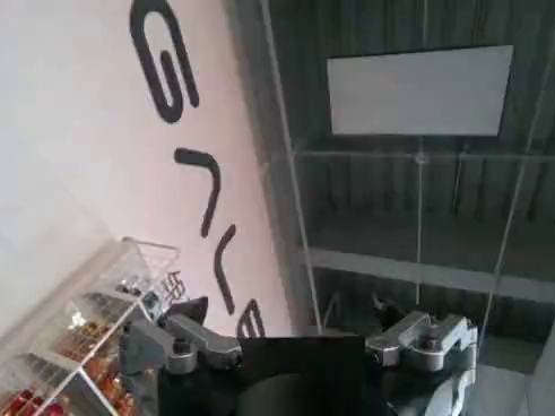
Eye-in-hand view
distance from camera to the spot at (135, 286)?
Options: 1.6 meters | 0.9 meters
1.6 meters
Say the depth of the spot at (488, 96).
Options: 2.3 meters | 1.4 meters
2.3 meters
I wonder if the spot at (54, 362) is further away from the camera than the spot at (102, 57).
Options: No | Yes
No
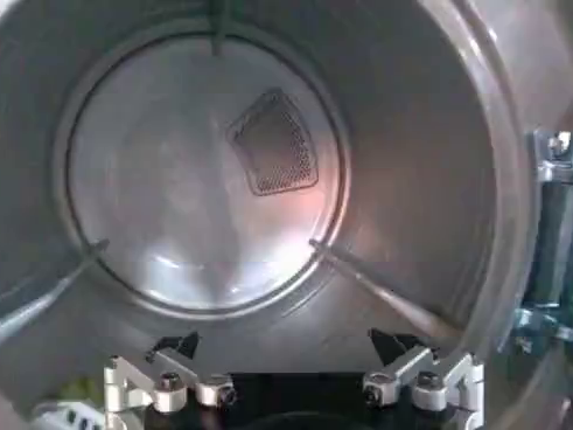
distance from camera to the spot at (166, 165)?
Options: 0.5 meters | 0.8 meters
0.8 meters
Say the depth of the spot at (243, 111).
Options: 0.4 meters | 0.8 meters
0.8 meters
I wonder if the spot at (298, 83) is further away from the camera than the spot at (44, 129).
Options: No | Yes
Yes
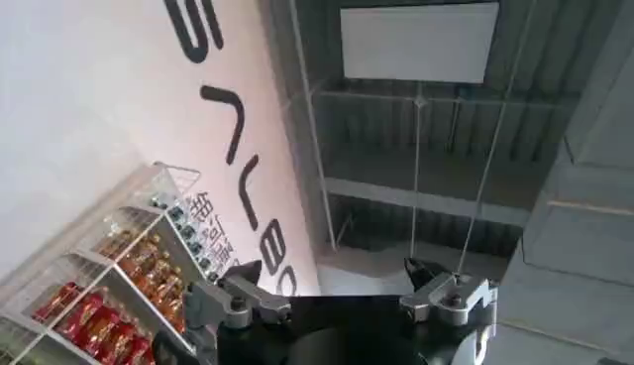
distance from camera to the spot at (5, 193)?
Options: 0.4 meters | 0.7 meters | 1.2 meters | 2.0 meters
0.7 meters
Say the depth of the spot at (44, 92).
Options: 0.4 meters | 0.7 meters
0.7 meters
